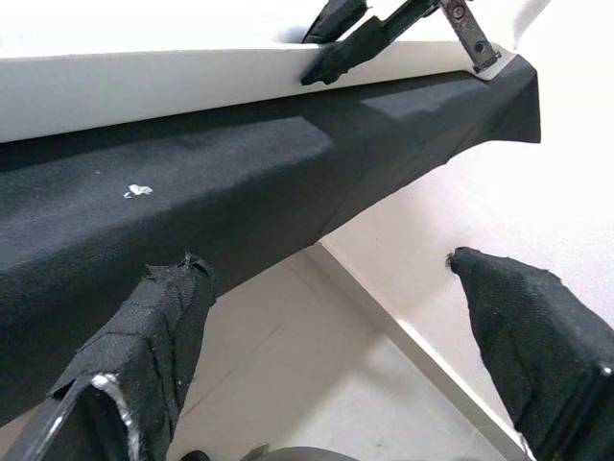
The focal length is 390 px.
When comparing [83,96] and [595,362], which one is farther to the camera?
[83,96]

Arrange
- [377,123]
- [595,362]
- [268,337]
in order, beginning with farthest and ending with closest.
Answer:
[268,337] > [377,123] > [595,362]

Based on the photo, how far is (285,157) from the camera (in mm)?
209

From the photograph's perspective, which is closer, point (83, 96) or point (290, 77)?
point (83, 96)

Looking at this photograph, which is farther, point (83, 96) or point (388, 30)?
point (388, 30)

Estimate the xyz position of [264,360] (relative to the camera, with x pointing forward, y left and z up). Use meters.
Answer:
(0.870, 0.095, -0.301)

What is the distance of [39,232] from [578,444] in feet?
0.50

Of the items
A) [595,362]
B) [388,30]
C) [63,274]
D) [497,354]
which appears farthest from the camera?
[388,30]

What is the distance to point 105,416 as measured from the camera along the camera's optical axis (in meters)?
0.06

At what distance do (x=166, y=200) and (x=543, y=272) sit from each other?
0.422 feet

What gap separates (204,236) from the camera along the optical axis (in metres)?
0.17

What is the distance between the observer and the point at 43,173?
13.9 cm

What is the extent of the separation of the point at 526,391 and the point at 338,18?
211mm

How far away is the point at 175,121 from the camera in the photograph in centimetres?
18.3

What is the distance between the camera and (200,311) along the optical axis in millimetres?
93

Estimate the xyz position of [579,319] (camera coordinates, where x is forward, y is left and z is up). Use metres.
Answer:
(0.067, -0.047, -0.016)

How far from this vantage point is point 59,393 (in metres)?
0.06

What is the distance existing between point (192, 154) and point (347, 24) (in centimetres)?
12.3

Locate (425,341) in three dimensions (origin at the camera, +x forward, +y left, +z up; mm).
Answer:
(1069, -324, -319)

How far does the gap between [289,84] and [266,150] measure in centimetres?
4.7

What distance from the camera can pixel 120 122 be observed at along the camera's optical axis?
164 millimetres

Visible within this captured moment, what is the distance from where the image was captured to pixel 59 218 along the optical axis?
134mm

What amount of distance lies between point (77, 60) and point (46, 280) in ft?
0.24
